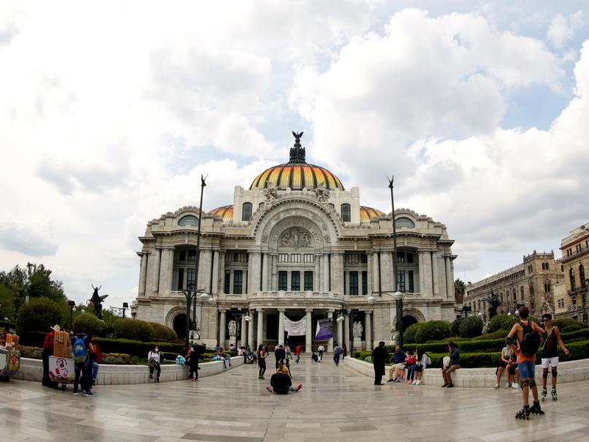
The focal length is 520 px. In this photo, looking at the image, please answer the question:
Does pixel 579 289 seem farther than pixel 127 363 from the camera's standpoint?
Yes

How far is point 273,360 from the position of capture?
4923 centimetres

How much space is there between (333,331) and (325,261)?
30.0ft

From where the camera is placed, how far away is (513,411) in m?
11.8

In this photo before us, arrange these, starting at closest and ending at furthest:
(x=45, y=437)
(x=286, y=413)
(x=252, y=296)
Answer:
(x=45, y=437)
(x=286, y=413)
(x=252, y=296)

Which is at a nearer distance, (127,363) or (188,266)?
(127,363)

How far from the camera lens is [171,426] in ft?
35.7

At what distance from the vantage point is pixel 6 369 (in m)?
15.8

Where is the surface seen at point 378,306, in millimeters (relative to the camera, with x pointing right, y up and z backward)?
(11098, -11304, -68102)

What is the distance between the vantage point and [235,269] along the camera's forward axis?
71.0 m

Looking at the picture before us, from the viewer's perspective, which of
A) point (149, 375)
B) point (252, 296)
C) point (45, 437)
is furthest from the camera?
point (252, 296)

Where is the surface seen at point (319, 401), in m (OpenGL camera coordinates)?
(0.79, -5.61, -16.14)

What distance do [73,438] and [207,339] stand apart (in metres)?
58.1

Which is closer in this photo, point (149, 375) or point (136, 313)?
point (149, 375)

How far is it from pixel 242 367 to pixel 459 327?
59.3 feet

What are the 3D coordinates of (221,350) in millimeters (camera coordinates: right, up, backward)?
(-6260, -11173, -44975)

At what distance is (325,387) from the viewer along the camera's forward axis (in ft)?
72.4

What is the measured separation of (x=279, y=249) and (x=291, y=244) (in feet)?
5.94

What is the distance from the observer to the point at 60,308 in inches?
1160

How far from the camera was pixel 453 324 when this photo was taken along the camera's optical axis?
4420 centimetres

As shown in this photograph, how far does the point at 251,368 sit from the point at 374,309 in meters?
32.3

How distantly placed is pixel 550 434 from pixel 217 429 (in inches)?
249

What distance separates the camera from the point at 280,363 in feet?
62.7
